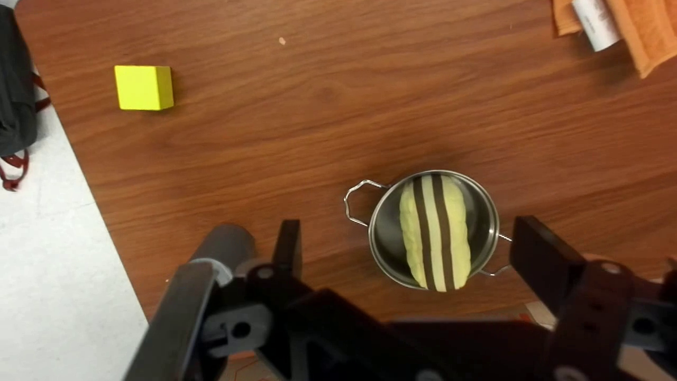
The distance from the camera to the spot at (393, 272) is 324 millimeters.
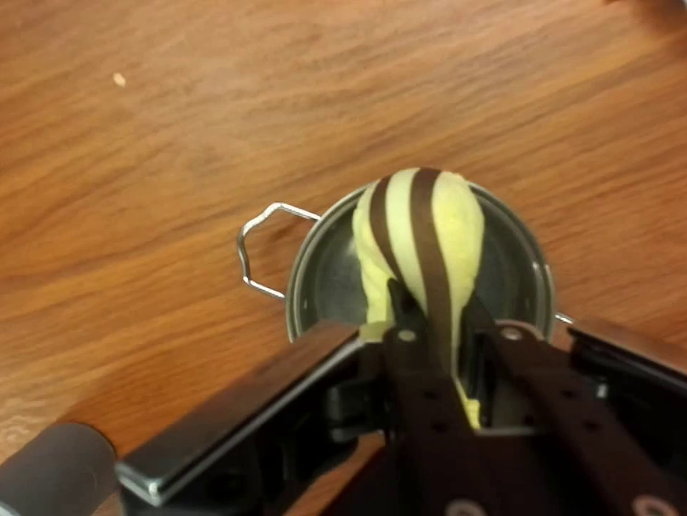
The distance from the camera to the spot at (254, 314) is 240 millimeters.
